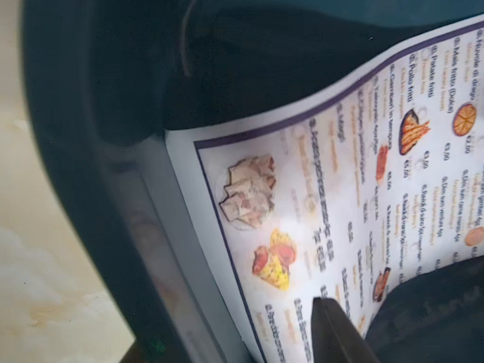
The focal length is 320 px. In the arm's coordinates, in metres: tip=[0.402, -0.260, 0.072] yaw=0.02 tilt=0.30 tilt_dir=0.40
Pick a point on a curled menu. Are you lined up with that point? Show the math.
Curled menu: at (345, 191)
Going straight down, the gripper lands at: (221, 246)
Offset right in the picture ≈ 0.054 m
Offset up in the picture ≈ 0.014 m
Picture right, in the arm's axes = (cos(yaw), sin(yaw)) = (cos(0.02), sin(0.02)) = (1.000, 0.020)
Picture up, in the arm's axes = (-sin(yaw), cos(yaw)) = (-0.020, 1.000)
Move = offset right × picture right + offset up × picture up = 0.054 × (1.000, 0.020) + 0.014 × (-0.020, 1.000) = (0.054, 0.015) m
Goal = tip + move = (0.402, -0.260) + (0.054, 0.015) = (0.456, -0.245) m
Distance to move = √(0.054² + 0.015²) = 0.056 m
Lined up (within 0.02 m)? 0.056 ≥ 0.02, so no
